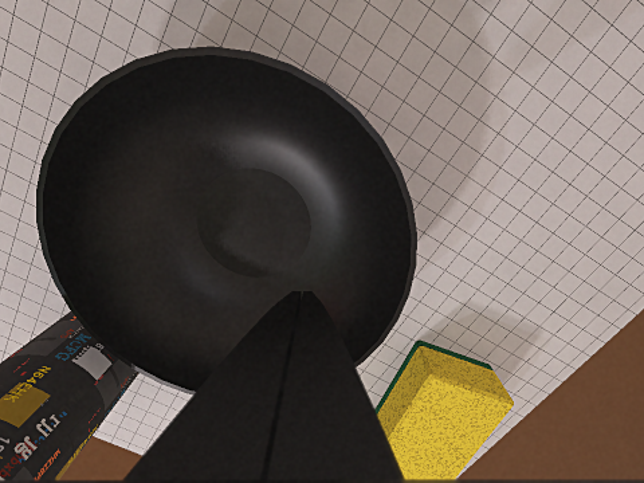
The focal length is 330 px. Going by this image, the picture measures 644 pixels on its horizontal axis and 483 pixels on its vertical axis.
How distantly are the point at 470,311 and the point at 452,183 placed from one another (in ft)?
0.322

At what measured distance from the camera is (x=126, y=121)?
166mm

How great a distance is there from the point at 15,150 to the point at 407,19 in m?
0.247

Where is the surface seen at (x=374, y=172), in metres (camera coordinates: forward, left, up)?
(0.170, -0.028, 0.036)

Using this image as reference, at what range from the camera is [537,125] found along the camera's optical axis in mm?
193

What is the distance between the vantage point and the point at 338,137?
17.1 centimetres

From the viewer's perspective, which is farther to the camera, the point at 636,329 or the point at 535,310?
the point at 636,329

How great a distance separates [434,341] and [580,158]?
0.155 meters

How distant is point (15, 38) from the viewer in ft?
0.607

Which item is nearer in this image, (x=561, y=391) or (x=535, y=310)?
(x=535, y=310)

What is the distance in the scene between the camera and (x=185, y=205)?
21.1 centimetres

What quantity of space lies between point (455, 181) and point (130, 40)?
20.5 centimetres

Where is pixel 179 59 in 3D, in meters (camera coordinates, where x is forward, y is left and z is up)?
(0.136, 0.059, 0.075)

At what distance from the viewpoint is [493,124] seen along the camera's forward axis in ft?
0.634

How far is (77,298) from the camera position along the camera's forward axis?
17.9 cm

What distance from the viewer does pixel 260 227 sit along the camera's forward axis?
0.216m

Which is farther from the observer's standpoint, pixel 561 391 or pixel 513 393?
pixel 561 391

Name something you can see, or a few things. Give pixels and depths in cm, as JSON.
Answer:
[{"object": "can", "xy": [20, 412], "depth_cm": 15.8}, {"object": "sponge", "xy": [440, 411], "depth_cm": 22.3}, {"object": "bowl", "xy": [220, 209], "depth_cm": 21.2}]
